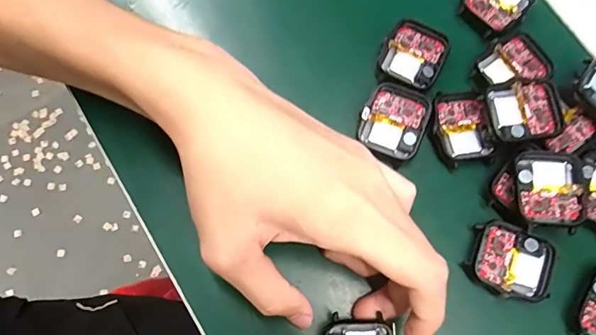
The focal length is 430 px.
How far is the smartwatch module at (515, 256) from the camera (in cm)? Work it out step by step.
Edges: (471, 248), (552, 272)
True size ≈ 4.8 cm
Size in pixels = √((552 − 471)² + (272 − 248)²) = 84 px
Depth = focal length × true size ÷ size in pixels = 430 × 4.8 ÷ 84 = 24.6 cm
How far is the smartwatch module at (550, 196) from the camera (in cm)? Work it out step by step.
Edges: (548, 152), (548, 226)
True size ≈ 4.2 cm
Size in pixels = 226 − 152 = 74 px
Depth = focal length × true size ÷ size in pixels = 430 × 4.2 ÷ 74 = 24.4 cm
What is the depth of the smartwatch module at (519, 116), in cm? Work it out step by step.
Edges: (487, 112), (562, 112)
True size ≈ 4.4 cm
Size in pixels = 562 − 487 = 75 px
Depth = focal length × true size ÷ size in pixels = 430 × 4.4 ÷ 75 = 25.2 cm
